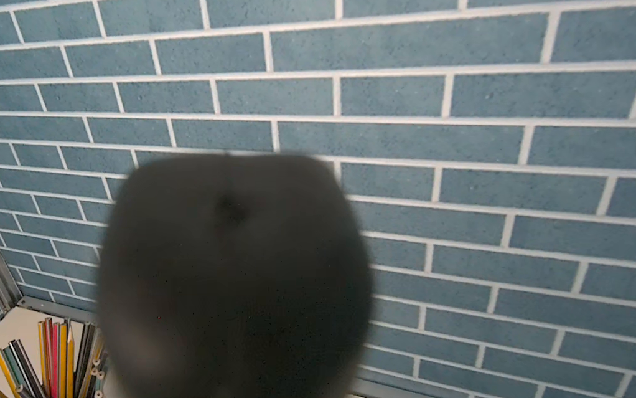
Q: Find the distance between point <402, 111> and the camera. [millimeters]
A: 405 mm
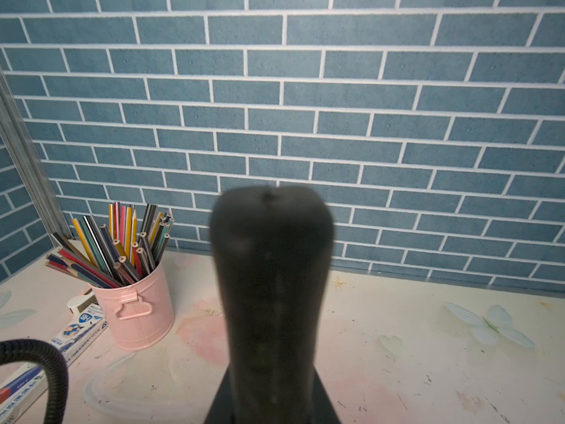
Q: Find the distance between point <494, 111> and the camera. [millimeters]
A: 408 mm
